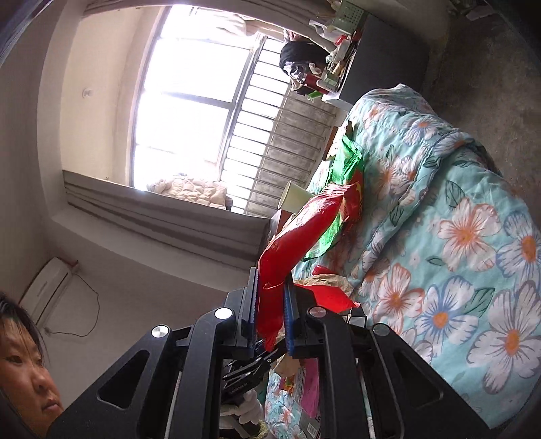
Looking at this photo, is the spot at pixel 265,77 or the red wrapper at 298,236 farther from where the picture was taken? The spot at pixel 265,77
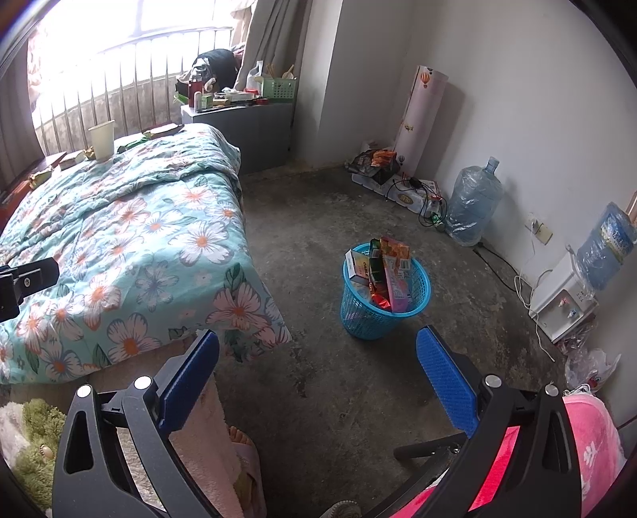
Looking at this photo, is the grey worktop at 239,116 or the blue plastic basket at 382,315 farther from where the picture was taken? The grey worktop
